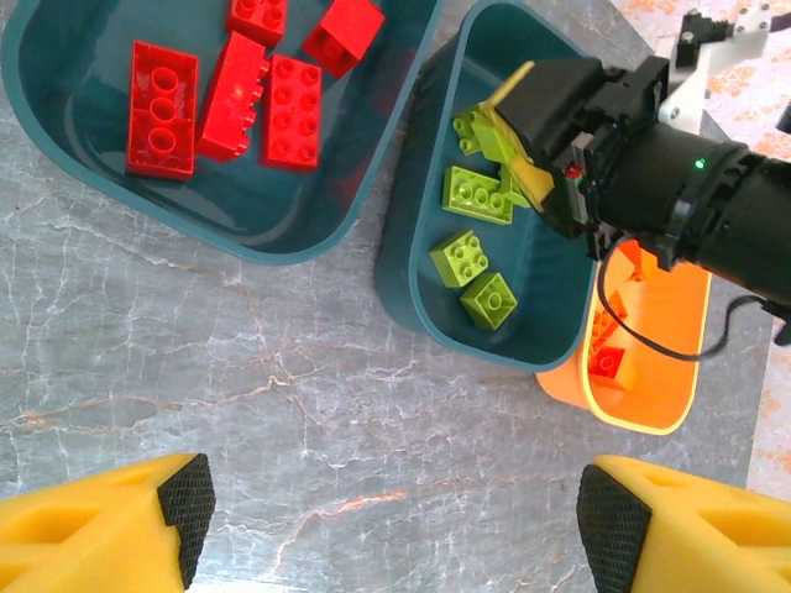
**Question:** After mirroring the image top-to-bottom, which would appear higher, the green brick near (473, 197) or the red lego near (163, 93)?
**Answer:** the green brick

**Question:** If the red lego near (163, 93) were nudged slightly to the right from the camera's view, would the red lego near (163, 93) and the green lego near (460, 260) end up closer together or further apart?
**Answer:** closer together

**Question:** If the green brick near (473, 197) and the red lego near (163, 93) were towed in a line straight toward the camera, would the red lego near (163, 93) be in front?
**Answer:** yes

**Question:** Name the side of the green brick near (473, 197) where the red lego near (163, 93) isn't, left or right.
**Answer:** right

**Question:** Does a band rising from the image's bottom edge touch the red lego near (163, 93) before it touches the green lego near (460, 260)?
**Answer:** no

